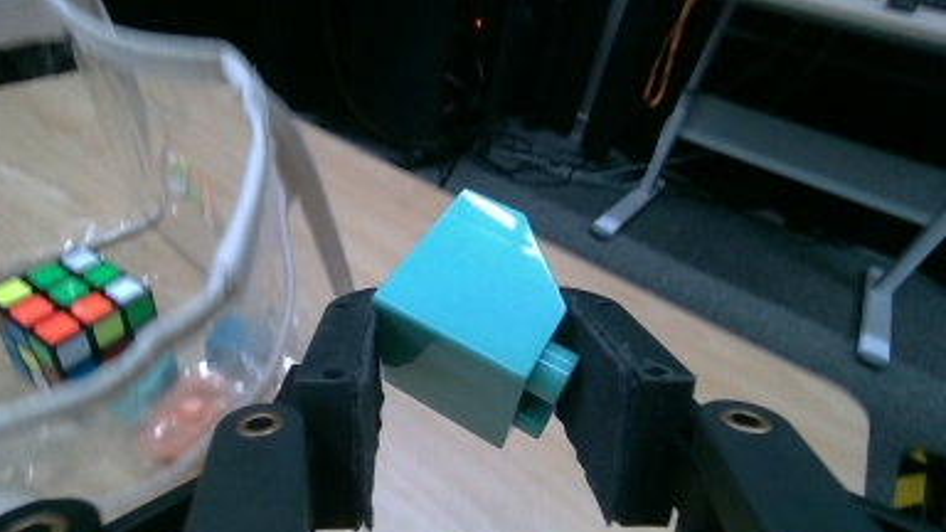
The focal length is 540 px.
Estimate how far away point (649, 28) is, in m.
1.734
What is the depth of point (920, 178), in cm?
152.4
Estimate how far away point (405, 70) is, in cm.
161.8
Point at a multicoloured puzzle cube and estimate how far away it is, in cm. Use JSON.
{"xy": [70, 311], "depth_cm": 26.3}
